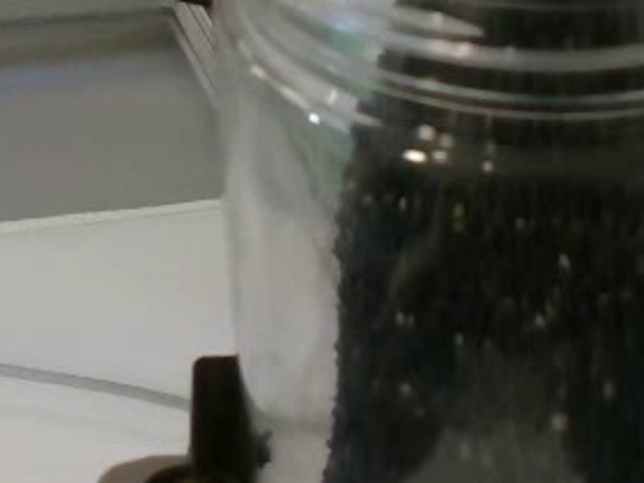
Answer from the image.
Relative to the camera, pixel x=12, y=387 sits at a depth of 846mm.
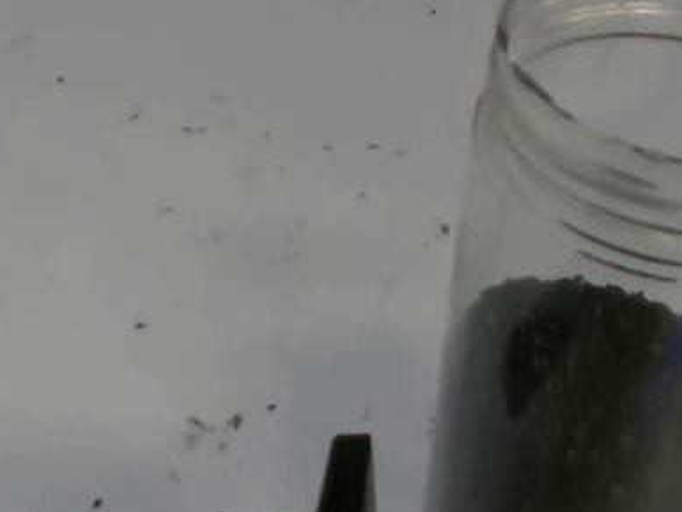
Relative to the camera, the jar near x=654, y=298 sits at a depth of 155mm.
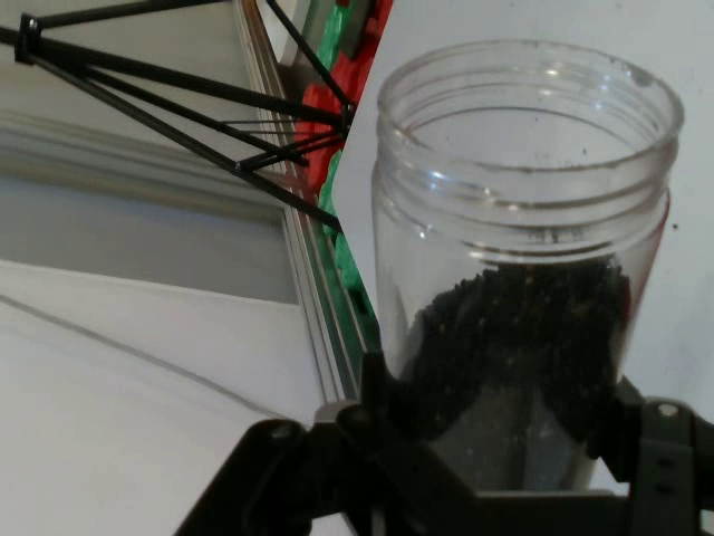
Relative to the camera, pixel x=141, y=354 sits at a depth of 830mm.
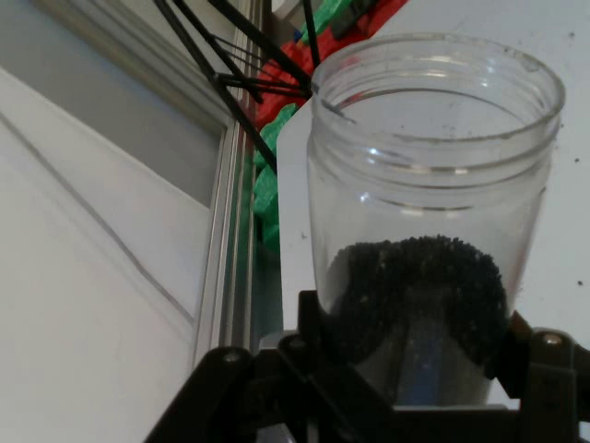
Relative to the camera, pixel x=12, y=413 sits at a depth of 552mm.
